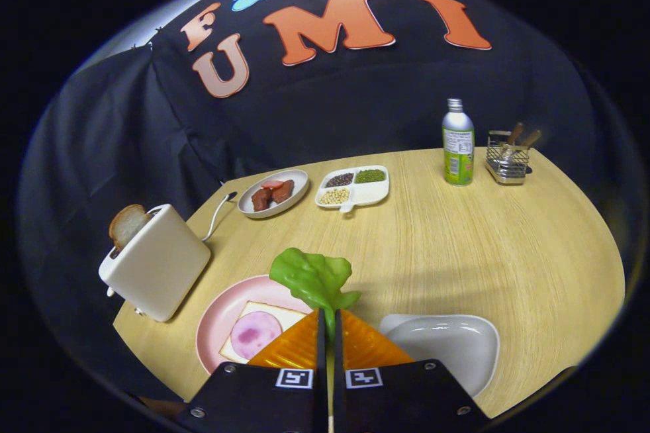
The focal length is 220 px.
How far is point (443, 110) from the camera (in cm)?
49.9
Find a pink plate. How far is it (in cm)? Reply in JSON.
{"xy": [259, 289], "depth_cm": 29.7}
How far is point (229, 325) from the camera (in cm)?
25.5
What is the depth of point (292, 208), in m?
0.485
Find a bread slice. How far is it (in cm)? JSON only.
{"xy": [288, 316], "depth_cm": 23.2}
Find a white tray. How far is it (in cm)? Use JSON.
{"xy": [367, 193], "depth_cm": 42.0}
